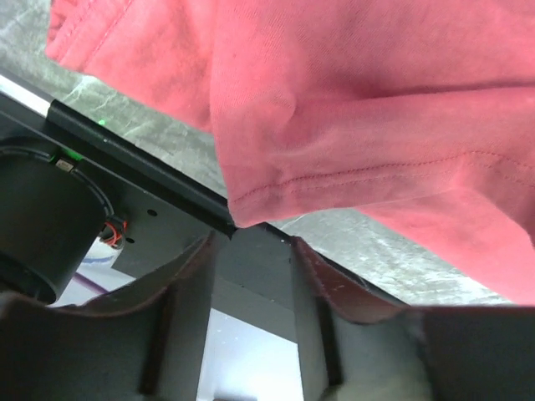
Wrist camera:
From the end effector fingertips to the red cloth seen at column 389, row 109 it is eight centimetres.
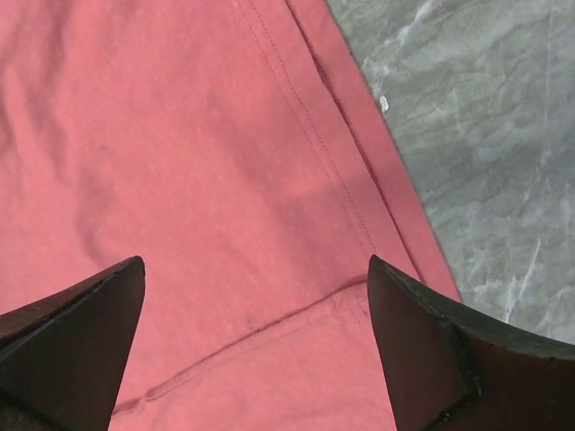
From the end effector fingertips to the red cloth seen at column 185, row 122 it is eleven centimetres.
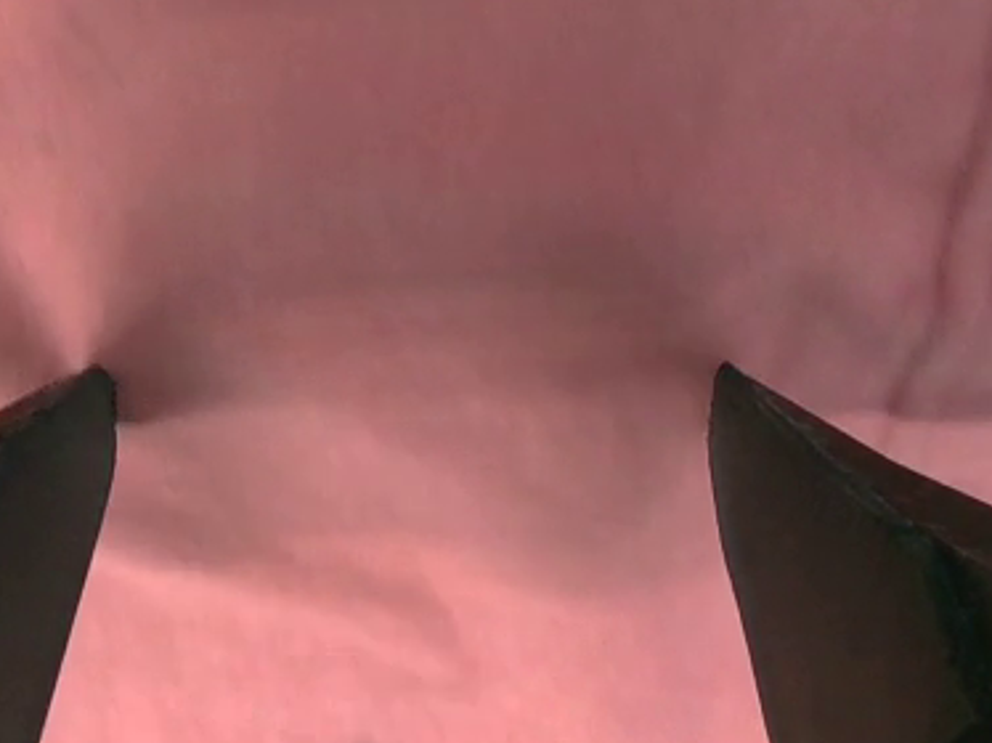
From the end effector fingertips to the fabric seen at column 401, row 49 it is five centimetres.
